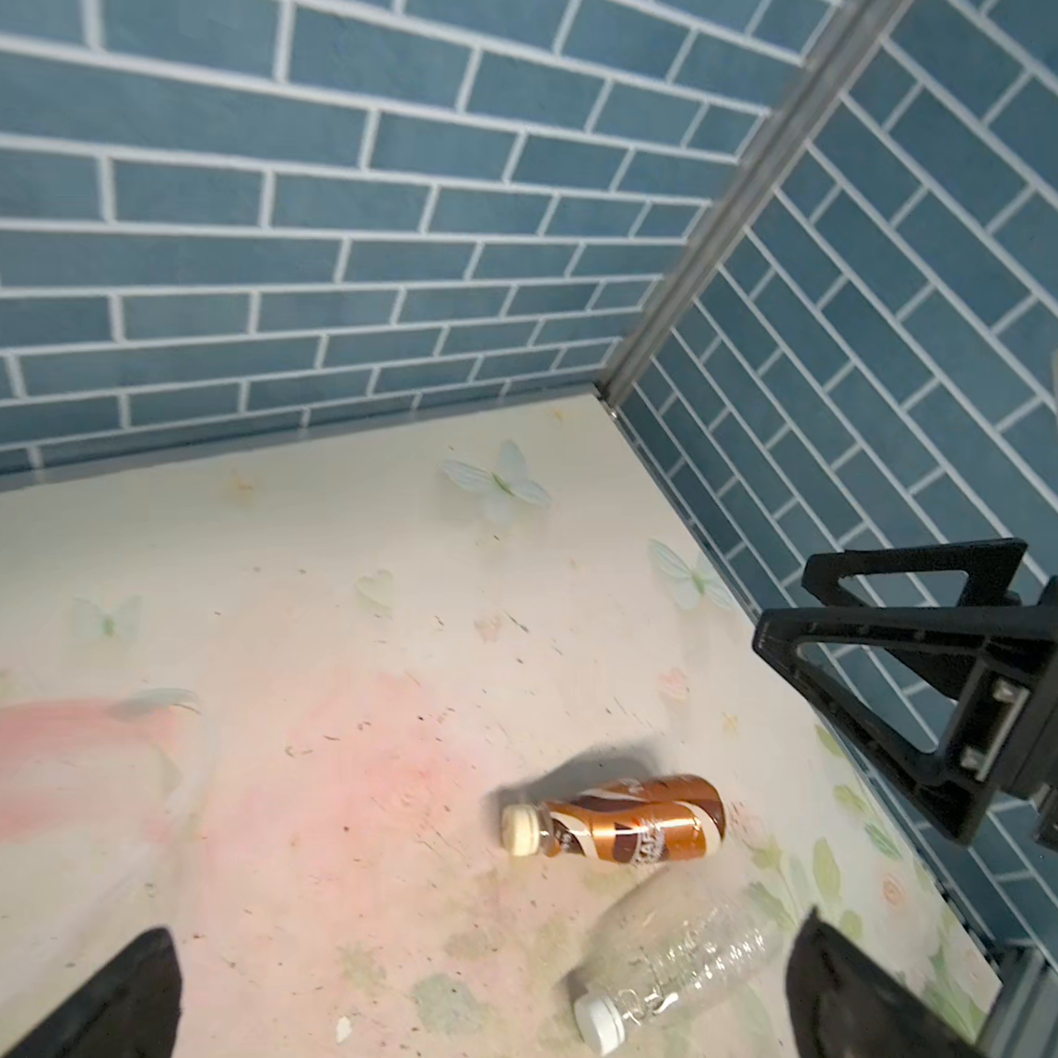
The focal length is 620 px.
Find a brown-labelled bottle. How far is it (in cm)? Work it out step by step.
Pixel: (628, 820)
Endpoints: (501, 832), (724, 814)
Size in the image = √((724 - 501)² + (832 - 814)²) = 224 px
Actual size ≈ 16.9 cm
Depth = focal length × actual size / size in the image = 620 × 16.9 / 224 = 46.8 cm
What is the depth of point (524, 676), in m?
0.536
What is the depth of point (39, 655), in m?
0.400
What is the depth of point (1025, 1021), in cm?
57.2
